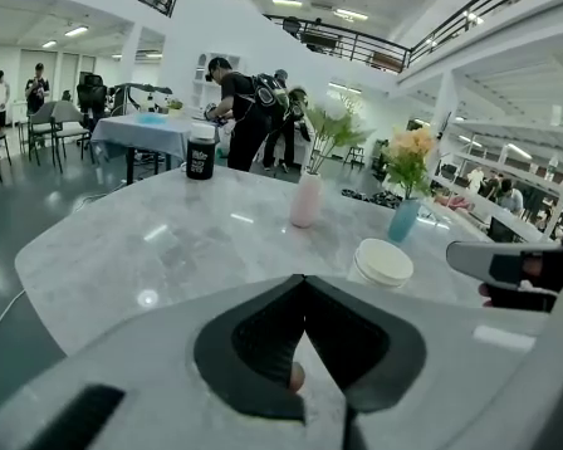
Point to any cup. [381, 263]
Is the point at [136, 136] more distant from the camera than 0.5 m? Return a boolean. true
